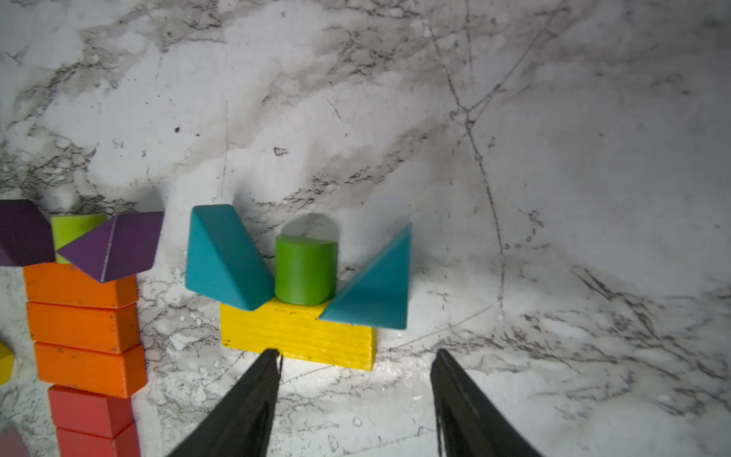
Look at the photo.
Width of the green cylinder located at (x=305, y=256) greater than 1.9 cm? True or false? true
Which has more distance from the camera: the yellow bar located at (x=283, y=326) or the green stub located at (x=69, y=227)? the green stub
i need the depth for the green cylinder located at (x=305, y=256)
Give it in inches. roughly 5 in
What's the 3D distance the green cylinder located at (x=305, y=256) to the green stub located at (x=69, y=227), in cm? roughly 17 cm
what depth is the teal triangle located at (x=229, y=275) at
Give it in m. roughly 0.13 m
